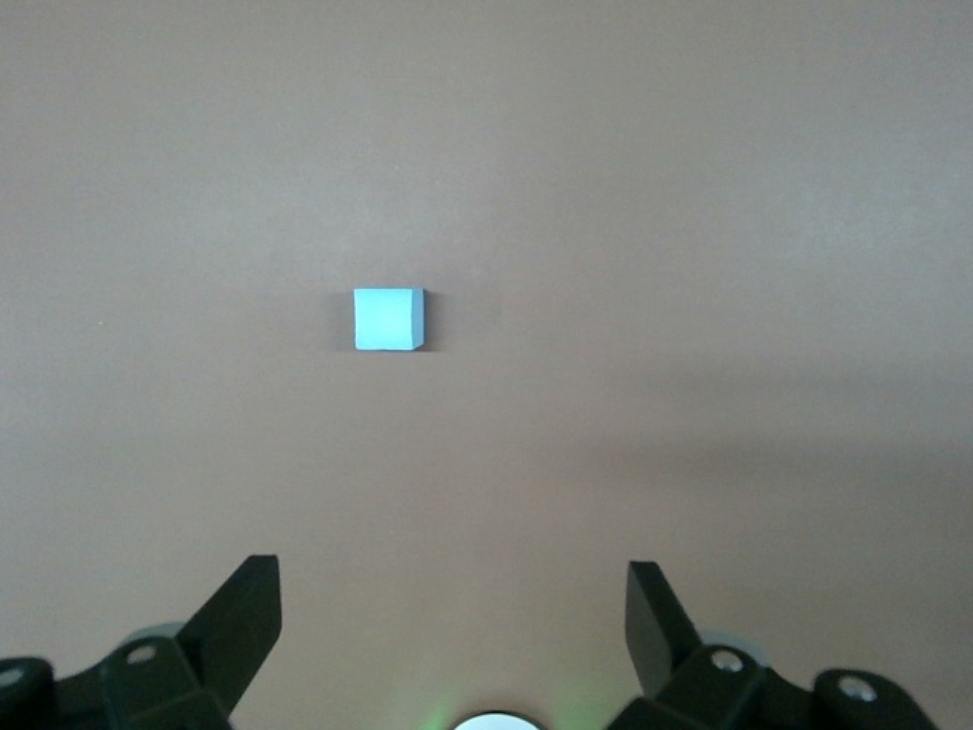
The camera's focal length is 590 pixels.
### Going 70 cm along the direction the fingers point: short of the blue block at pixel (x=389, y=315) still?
No.

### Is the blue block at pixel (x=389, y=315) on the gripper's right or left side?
Should be left.

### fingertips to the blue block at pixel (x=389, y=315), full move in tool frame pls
The gripper should go 9.0 cm left, 8.0 cm up and 42.6 cm forward.

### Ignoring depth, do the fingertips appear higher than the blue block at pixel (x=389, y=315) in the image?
No.

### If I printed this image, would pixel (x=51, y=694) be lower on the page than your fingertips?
Yes.

